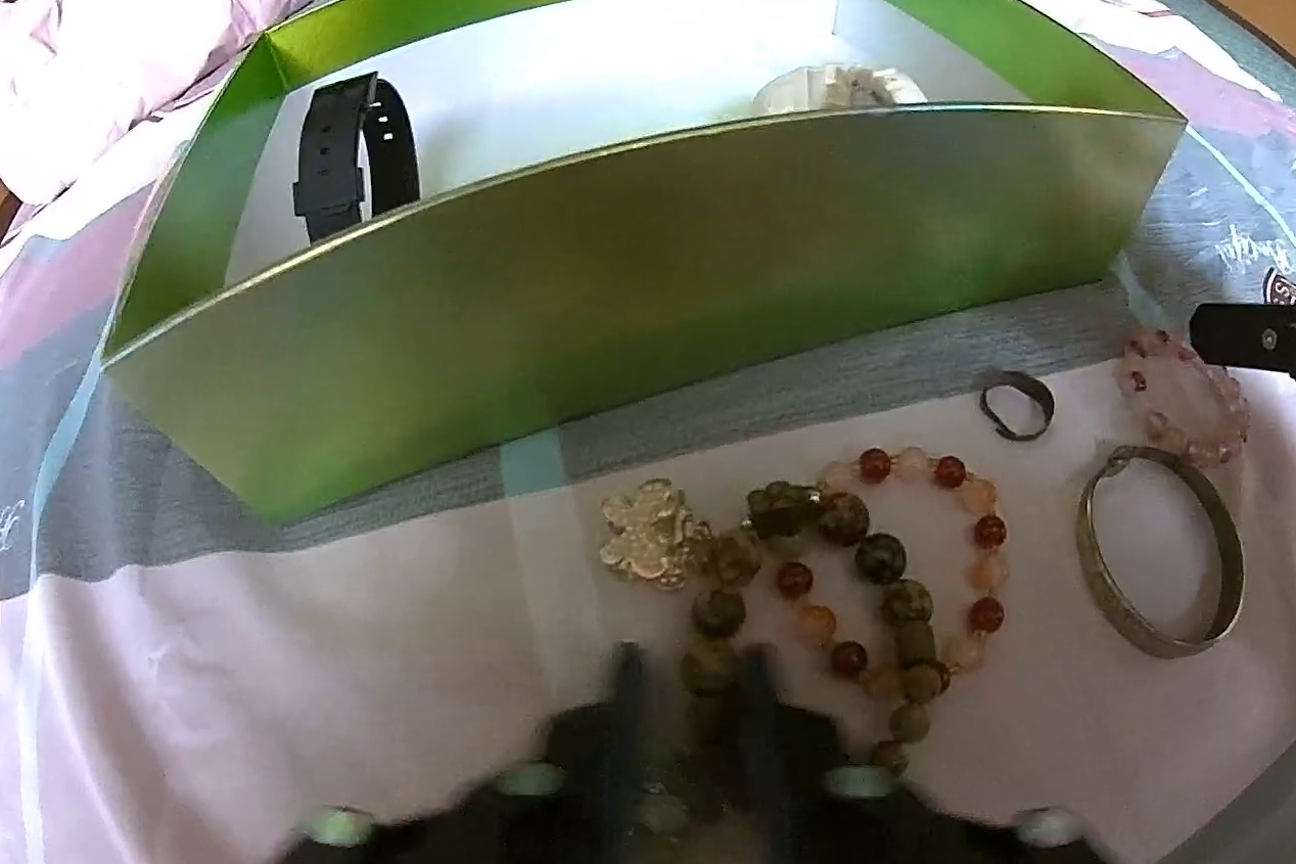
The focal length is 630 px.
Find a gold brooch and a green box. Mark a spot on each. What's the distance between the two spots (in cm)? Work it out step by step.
Gold brooch: at (648, 534), depth ~ 13.8 cm
Green box: at (586, 305), depth ~ 11.9 cm
Gap in the image plane ~ 4.7 cm
Depth gap = 13.8 - 11.9 = 1.9 cm
Straight-line distance = sqrt(gap in the image plane**2 + depth gap**2) = sqrt(4.7**2 + 1.9**2) = 5.1 cm
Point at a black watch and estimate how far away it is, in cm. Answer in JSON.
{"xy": [351, 149], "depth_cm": 13.0}
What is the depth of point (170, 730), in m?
0.11
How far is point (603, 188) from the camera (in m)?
0.10
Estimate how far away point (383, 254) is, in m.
0.09
